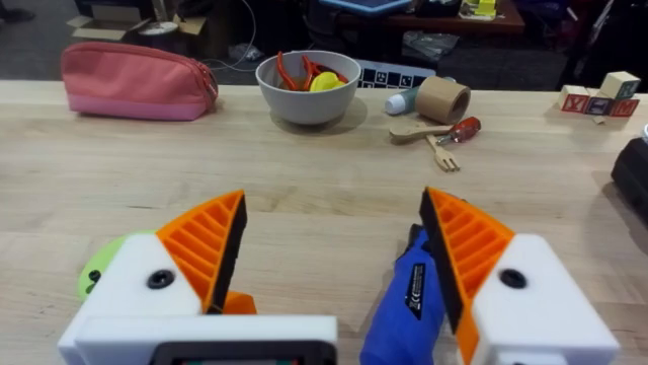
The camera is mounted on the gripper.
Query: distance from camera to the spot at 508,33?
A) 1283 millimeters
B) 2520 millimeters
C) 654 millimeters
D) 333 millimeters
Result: A
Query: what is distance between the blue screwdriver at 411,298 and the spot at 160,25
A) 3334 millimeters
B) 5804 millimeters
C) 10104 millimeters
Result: A
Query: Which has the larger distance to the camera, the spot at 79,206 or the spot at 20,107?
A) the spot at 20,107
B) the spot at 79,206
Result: A
